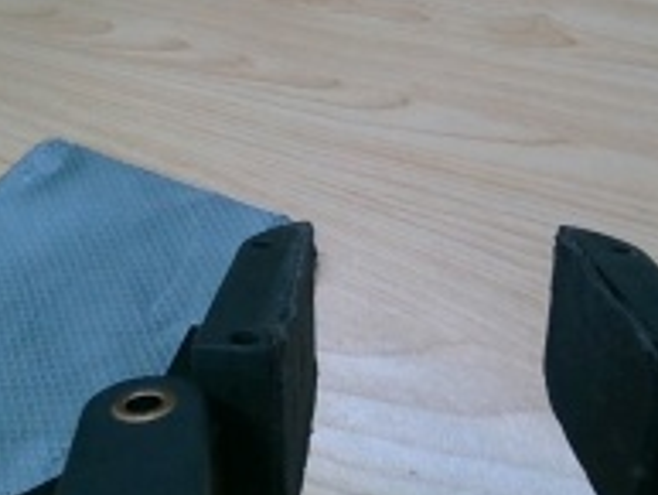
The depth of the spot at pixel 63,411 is 0.218 meters.
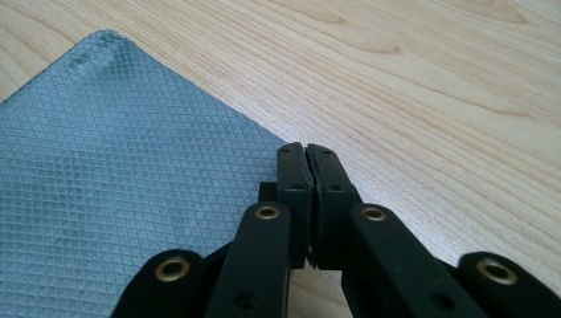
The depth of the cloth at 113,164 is 0.113 meters.
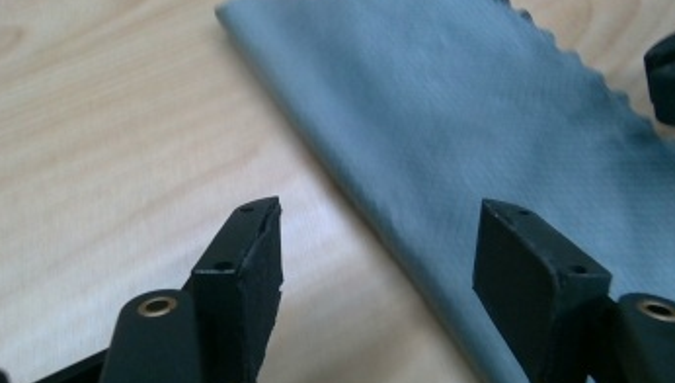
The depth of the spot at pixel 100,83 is 0.154 meters.
